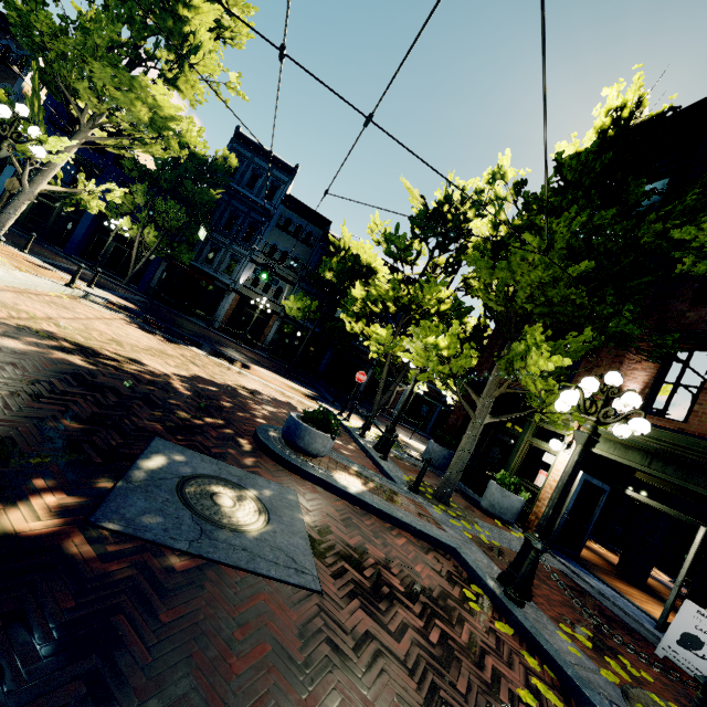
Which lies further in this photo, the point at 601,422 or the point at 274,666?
the point at 601,422

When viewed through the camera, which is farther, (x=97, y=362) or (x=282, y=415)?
(x=282, y=415)

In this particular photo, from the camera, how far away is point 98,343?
7590mm

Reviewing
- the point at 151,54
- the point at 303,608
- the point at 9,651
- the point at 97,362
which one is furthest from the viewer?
the point at 151,54

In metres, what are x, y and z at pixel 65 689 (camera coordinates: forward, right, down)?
(1.66, -1.35, 1.58)

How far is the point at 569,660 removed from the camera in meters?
4.11

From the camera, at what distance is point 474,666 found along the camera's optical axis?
3359mm

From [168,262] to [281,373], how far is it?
14174 mm

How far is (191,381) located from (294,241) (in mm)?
23138

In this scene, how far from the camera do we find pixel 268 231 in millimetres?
28469

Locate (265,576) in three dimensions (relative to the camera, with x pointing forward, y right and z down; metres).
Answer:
(3.09, -0.77, 1.95)

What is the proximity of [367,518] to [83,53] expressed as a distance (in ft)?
37.9

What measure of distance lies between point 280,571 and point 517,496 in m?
8.61

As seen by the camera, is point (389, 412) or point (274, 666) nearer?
point (274, 666)

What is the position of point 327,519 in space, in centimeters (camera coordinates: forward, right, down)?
(484, -36, 228)

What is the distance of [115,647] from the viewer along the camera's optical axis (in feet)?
6.38

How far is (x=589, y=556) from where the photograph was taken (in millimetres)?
11602

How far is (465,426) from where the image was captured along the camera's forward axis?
556 inches

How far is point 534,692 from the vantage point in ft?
11.3

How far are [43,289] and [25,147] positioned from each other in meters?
3.59

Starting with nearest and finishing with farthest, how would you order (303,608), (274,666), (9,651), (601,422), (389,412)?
(9,651)
(274,666)
(303,608)
(601,422)
(389,412)

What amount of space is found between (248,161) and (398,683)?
31493 mm

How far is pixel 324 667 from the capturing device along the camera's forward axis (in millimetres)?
2502
